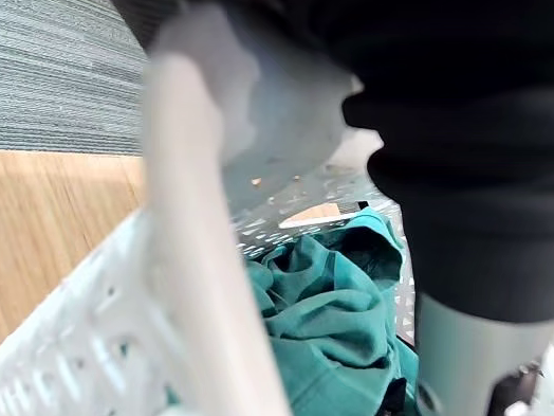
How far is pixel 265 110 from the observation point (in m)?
0.061

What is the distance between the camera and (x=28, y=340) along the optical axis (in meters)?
0.110

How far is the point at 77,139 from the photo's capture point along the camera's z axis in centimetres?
68.2

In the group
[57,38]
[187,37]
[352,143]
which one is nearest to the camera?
[187,37]

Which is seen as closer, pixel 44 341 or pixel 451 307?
pixel 451 307

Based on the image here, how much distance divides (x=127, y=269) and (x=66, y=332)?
0.146 feet

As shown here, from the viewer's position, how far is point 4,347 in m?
0.133

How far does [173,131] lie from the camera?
0.049 metres

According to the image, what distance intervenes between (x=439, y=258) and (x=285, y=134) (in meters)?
0.040

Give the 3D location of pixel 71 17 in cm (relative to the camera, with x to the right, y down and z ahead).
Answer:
(-46.3, -43.1, 76.6)

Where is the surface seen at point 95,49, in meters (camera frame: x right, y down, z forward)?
(-0.417, -0.367, 0.782)

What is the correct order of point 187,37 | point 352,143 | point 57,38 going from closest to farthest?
point 187,37 → point 352,143 → point 57,38

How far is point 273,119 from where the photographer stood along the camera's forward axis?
0.063 m

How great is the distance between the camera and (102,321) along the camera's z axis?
2.84 inches

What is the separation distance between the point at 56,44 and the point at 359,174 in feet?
2.816

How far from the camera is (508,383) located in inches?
2.49

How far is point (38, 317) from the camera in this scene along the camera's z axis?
10.2cm

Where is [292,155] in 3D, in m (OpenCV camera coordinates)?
(0.004, -0.013, 0.077)

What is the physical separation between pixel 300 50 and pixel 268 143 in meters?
0.019

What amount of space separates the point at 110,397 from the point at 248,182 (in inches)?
2.27

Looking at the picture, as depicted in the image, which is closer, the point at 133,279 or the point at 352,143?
the point at 133,279

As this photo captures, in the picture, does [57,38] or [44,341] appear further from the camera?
[57,38]

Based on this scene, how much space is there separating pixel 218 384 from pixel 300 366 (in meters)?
0.096
